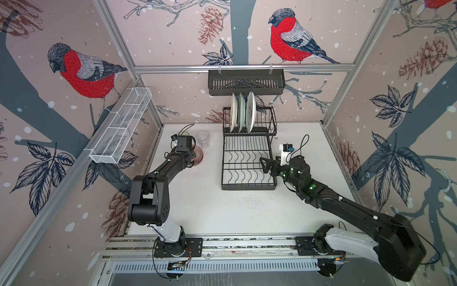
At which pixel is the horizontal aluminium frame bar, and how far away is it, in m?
(137, 68), 0.944 m
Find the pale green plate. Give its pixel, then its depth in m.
(241, 106), 0.780 m
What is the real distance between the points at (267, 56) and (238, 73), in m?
0.176
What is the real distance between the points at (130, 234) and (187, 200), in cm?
28.3
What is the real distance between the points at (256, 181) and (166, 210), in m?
0.531
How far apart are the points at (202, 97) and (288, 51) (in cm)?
57.1
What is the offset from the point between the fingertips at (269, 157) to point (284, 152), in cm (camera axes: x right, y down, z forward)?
4.3, -3.0, -10.3
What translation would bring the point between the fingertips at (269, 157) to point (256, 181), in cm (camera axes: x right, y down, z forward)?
-4.8, 14.2, 10.6
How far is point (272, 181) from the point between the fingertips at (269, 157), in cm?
18.8
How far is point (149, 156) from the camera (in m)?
1.122
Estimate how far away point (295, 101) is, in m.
1.158
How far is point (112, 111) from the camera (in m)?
0.786
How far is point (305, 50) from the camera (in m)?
0.908
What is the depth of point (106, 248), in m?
0.753
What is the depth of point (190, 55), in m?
0.917
